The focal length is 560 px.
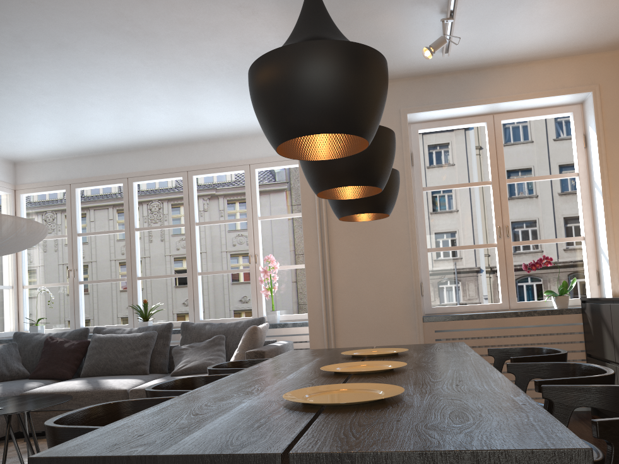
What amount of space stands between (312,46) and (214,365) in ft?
6.46

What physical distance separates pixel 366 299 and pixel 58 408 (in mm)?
2604

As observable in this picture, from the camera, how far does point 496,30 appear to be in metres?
3.99

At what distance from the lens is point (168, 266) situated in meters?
63.1

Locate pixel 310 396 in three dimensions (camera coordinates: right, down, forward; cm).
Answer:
(0, 50, 165)

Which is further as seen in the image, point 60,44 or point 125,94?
point 125,94

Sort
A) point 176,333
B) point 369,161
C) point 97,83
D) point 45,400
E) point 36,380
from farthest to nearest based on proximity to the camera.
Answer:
point 176,333 > point 36,380 > point 97,83 > point 45,400 > point 369,161

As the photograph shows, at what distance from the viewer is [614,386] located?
1.57 meters

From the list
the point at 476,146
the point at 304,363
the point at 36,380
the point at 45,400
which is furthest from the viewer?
the point at 476,146

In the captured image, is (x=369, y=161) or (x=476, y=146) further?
(x=476, y=146)

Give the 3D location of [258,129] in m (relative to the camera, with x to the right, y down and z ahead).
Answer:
(-0.52, -1.04, 5.79)

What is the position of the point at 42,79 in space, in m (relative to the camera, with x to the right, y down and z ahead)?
(-2.01, -1.15, 4.31)

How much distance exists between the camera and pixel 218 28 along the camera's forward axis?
372 cm

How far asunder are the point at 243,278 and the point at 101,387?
57195 mm

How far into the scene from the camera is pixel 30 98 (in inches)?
183

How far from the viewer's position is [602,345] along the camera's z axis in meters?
3.81

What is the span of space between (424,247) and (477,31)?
1725 mm

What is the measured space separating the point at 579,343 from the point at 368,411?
3453mm

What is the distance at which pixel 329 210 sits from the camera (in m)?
4.72

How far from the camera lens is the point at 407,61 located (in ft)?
14.4

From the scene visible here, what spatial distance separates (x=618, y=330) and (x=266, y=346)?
251cm

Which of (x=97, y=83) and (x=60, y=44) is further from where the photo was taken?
(x=97, y=83)

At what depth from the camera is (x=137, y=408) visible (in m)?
1.88
